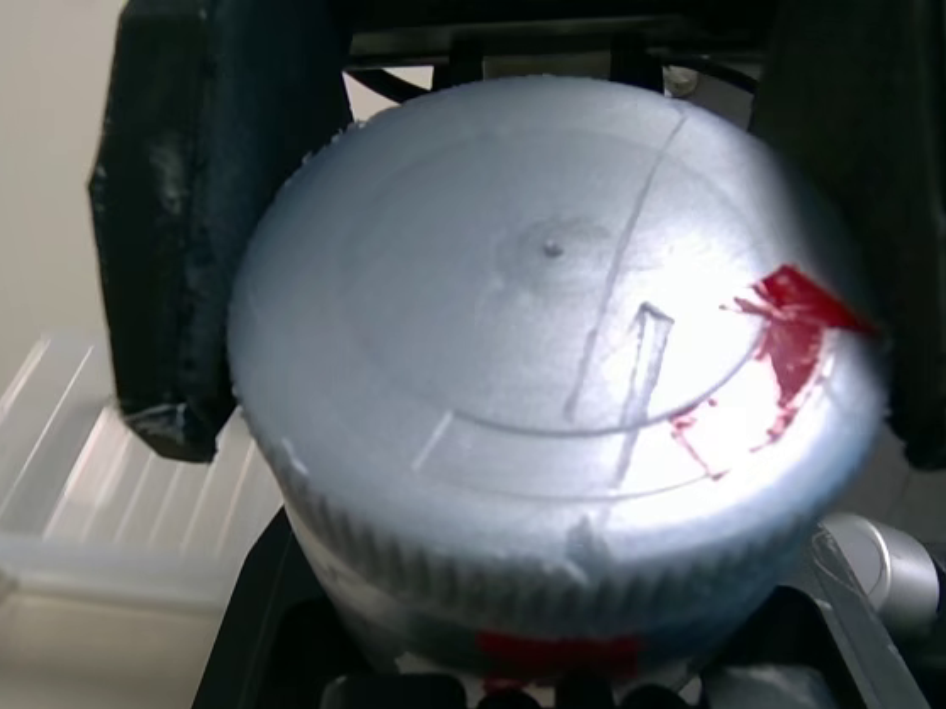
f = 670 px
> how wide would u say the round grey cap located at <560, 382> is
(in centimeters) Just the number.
5.6
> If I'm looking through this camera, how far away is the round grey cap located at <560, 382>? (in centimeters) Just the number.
5.5
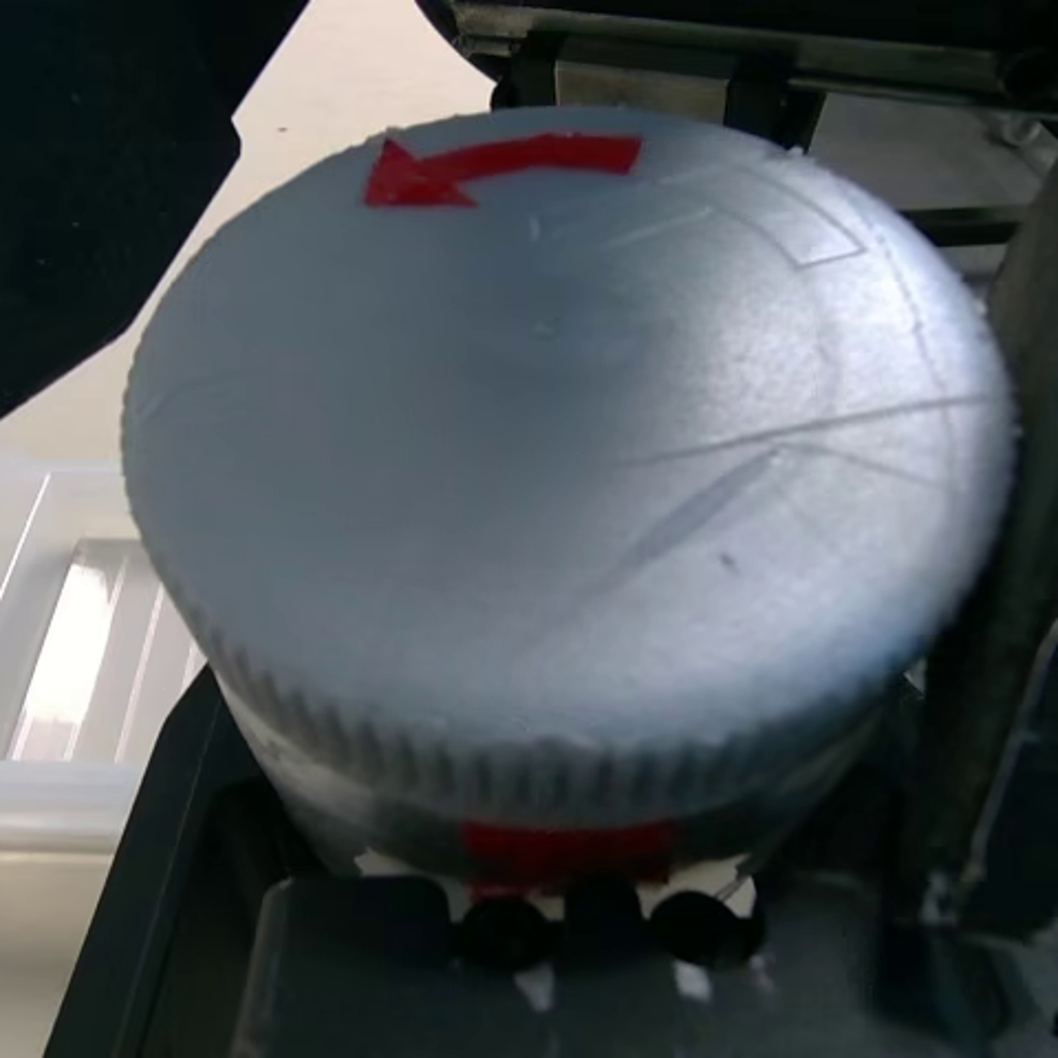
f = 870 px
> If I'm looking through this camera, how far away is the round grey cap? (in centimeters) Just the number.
5.5
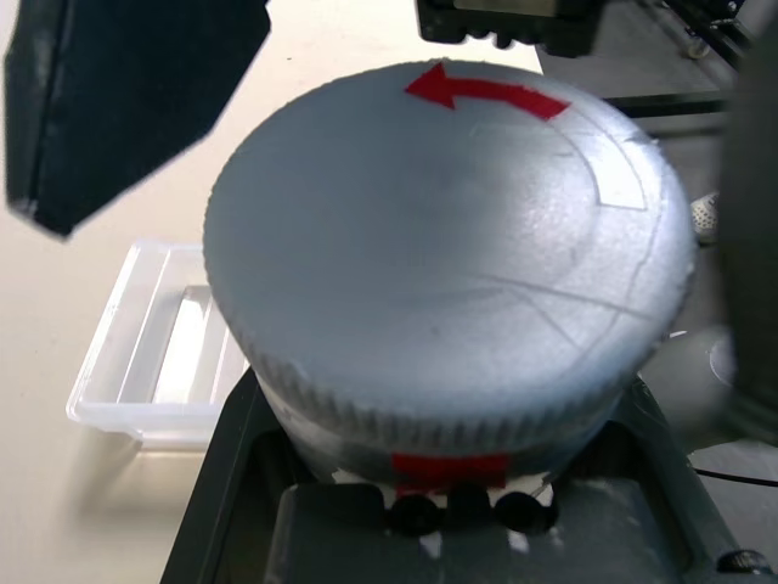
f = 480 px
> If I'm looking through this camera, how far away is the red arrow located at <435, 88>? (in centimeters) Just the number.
7.6
